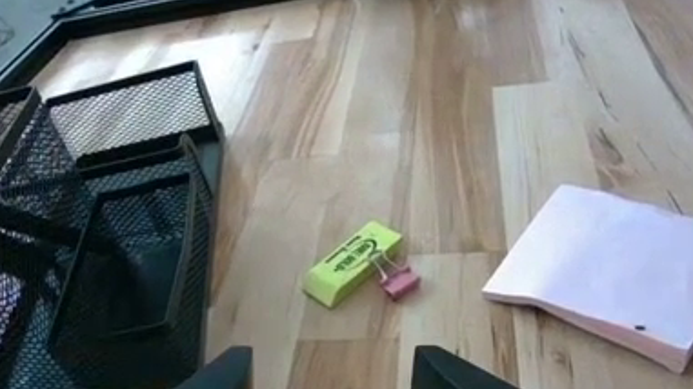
From the camera, how far is the small pink clip seen at (x=399, y=279)? Use cm. Round it. Format: JSON
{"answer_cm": 26}

how far is the yellow eraser seen at (x=342, y=269) in front of gripper along the direction its pointing
Use cm. Round it. Format: JSON
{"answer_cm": 16}

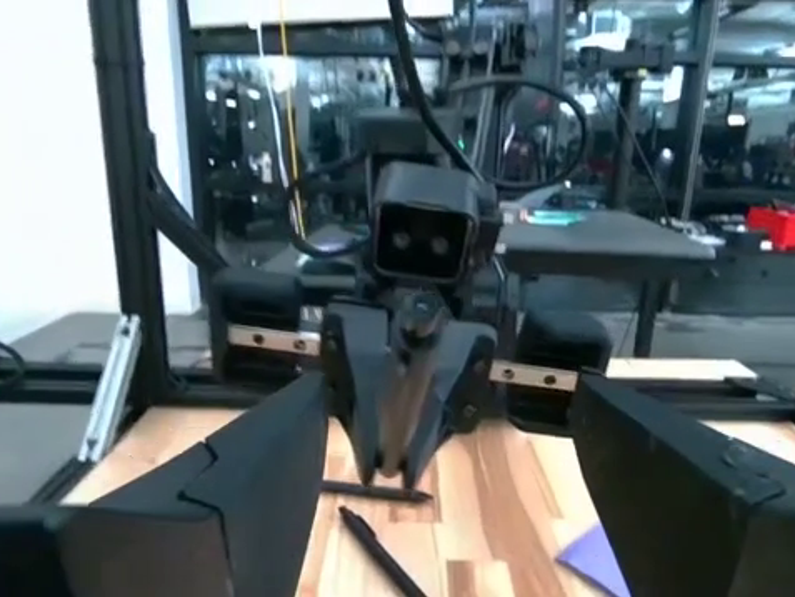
From the camera, how far is the pen seen at (x=355, y=524)? Use cm. Round it. Format: JSON
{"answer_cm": 42}

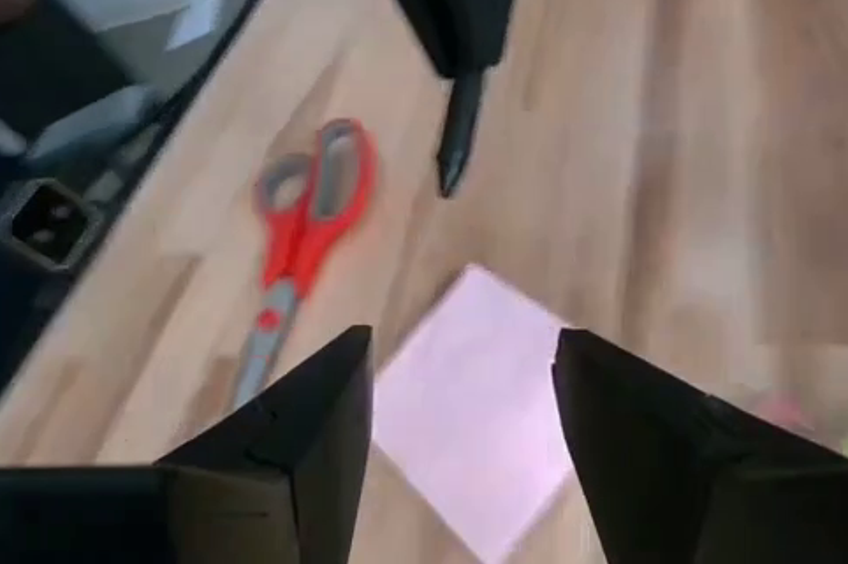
From the camera, how far is the red-handled scissors seen at (x=310, y=213)? Use cm. Round it. Format: JSON
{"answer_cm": 28}

